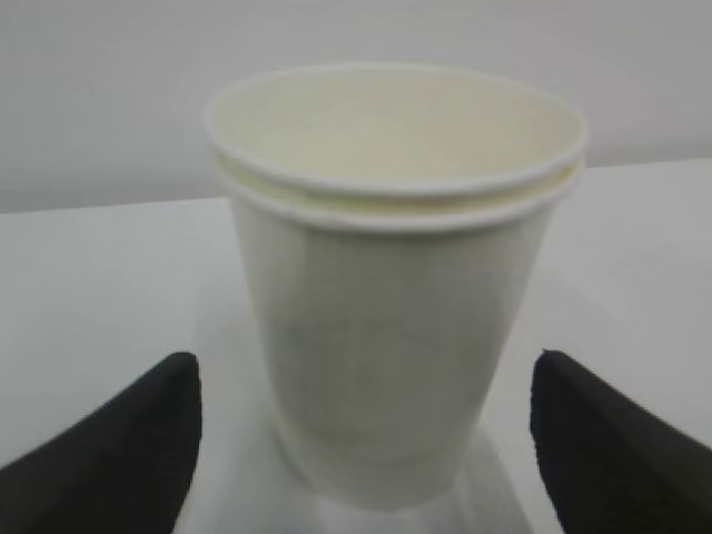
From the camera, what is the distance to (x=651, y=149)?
312 mm

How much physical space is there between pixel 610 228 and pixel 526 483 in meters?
0.14

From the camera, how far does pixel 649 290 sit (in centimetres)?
19.1

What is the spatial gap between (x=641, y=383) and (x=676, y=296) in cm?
5.2

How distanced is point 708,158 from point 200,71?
28.9 centimetres

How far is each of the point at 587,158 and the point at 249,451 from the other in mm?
254

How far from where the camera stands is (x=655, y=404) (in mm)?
146

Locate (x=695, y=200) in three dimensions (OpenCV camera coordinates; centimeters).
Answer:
(15.7, -2.2, 25.5)

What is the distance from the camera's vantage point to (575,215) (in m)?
0.24

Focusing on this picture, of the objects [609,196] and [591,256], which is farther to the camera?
[609,196]

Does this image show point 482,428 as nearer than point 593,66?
Yes

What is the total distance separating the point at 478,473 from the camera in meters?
0.12

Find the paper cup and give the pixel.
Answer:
(395, 289)

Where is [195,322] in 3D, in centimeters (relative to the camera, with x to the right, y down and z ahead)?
(-4.9, 2.2, 16.7)

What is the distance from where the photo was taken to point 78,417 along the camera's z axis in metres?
0.13

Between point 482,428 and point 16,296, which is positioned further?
point 16,296

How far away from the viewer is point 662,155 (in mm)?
317

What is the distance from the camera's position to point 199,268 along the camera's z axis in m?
0.19
